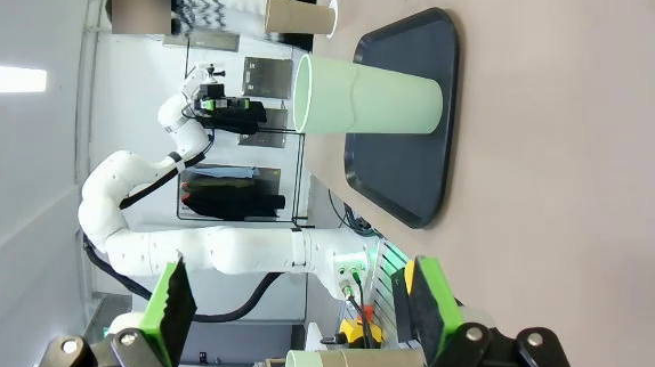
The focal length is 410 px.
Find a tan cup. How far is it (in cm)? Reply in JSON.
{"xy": [288, 16], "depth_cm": 90.1}
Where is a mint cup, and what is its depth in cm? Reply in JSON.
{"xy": [339, 96], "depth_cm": 41.5}
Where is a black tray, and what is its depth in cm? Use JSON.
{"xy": [397, 170], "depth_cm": 55.9}
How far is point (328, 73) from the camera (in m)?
0.413
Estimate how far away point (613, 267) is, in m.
0.207
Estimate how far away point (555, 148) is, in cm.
27.5
